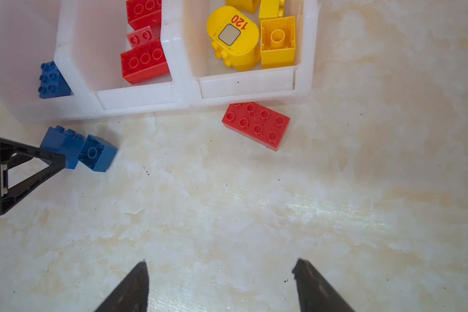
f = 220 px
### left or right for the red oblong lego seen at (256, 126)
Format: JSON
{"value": "right"}

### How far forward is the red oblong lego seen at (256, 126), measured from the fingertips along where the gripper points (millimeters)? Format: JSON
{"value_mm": 143}

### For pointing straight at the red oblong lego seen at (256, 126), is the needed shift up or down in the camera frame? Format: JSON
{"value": "up"}

